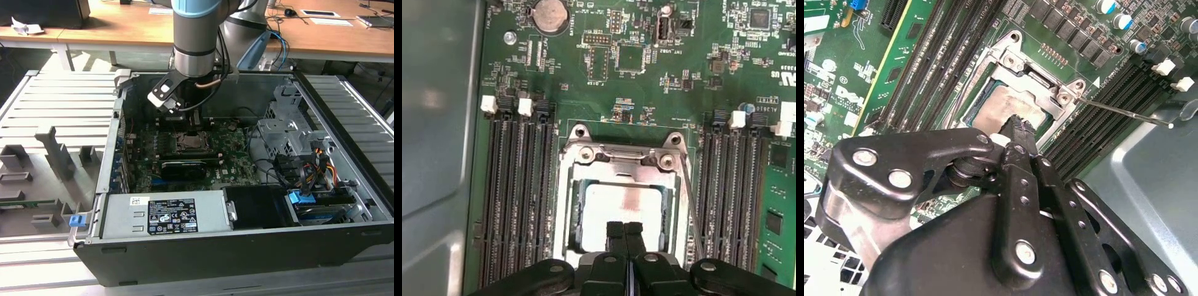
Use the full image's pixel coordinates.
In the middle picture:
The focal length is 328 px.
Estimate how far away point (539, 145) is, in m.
0.191
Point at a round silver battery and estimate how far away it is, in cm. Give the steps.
Pixel: (550, 15)
Endpoints: (534, 24), (566, 8)
Span in pixels = sqrt((566 - 534)^2 + (24 - 8)^2) = 36 px
Actual span ≈ 2.1 cm
Distance = focal length * actual span / span in pixels = 328 * 2.1 / 36 = 19.1 cm
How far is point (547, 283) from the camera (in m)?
0.098
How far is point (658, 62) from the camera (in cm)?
19.2
